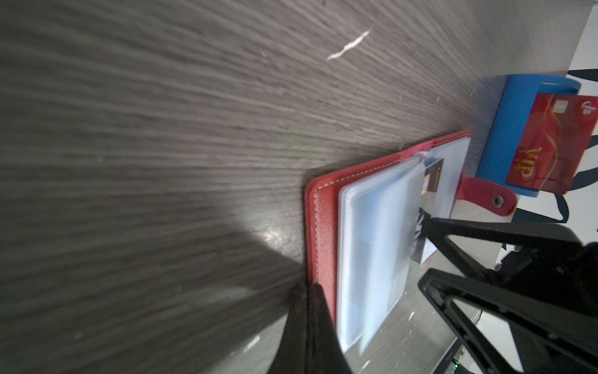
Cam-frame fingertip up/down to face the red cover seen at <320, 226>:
Up
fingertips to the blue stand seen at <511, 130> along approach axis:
14 cm
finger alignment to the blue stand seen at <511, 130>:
Right by 20 cm, up by 4 cm
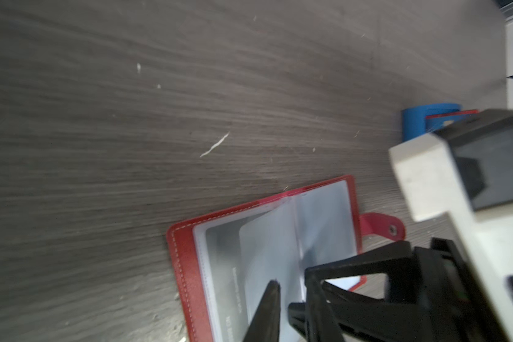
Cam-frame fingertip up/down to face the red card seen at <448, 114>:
Up
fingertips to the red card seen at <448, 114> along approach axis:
17 cm
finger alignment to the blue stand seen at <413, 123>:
Right by 15 cm, up by 3 cm
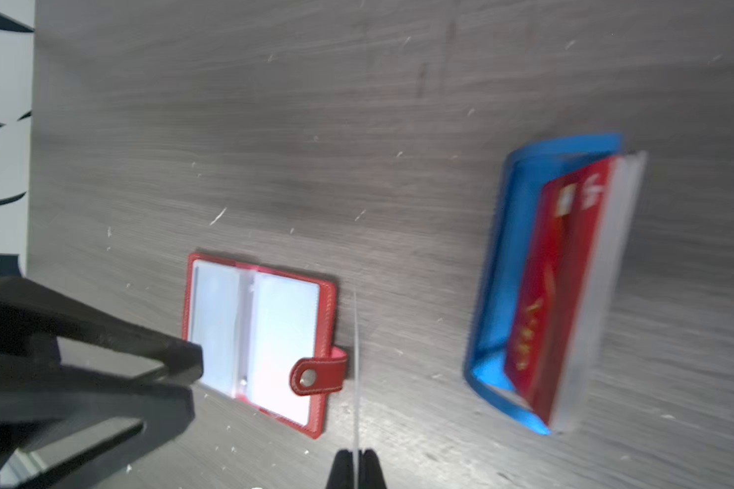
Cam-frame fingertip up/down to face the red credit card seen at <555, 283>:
Up
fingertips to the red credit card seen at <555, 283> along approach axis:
5 cm
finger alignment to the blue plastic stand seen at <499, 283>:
Right by 6 cm, up by 1 cm
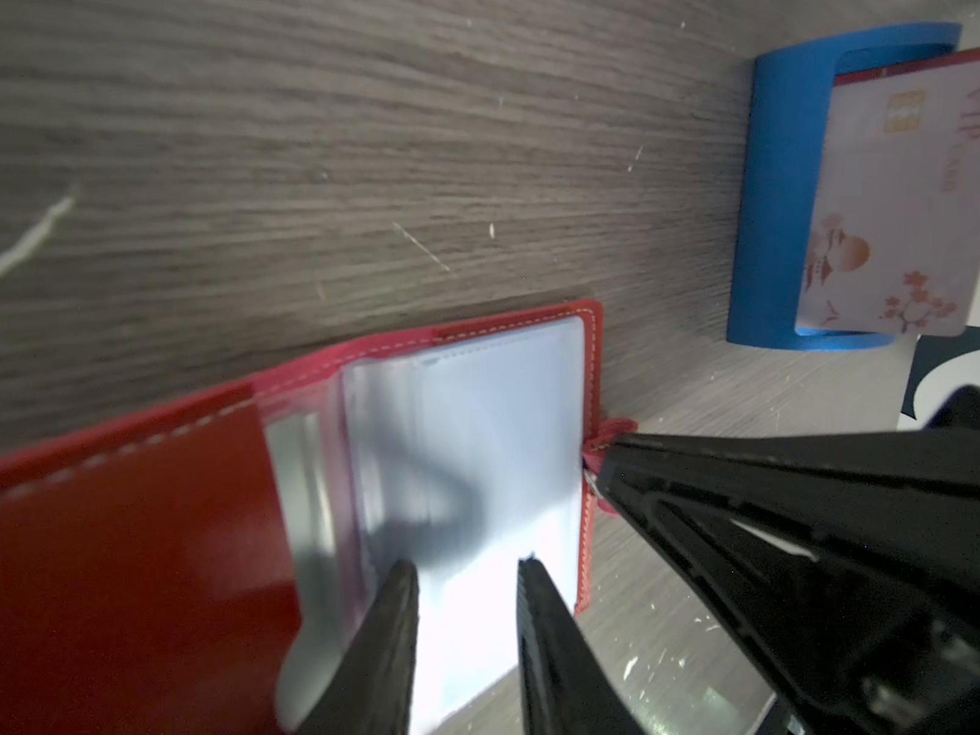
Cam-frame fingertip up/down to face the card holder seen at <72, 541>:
Up
